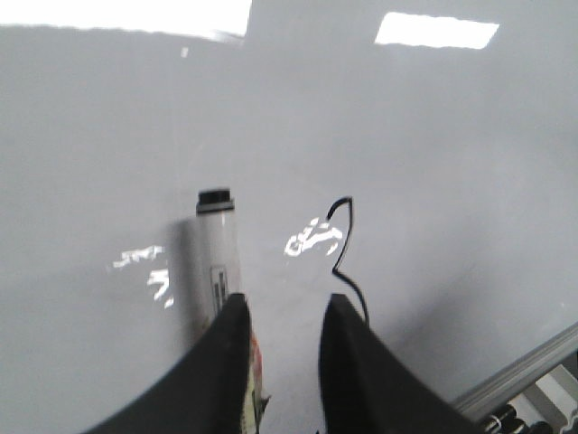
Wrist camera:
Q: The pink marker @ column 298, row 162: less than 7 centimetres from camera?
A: I can't tell, because I don't see any pink marker.
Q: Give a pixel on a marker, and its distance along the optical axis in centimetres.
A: column 218, row 254, 17.0 centimetres
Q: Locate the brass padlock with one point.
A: I don't see a brass padlock.
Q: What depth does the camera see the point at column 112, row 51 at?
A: 17.2 centimetres
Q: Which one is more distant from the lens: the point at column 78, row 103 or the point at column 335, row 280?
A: the point at column 335, row 280
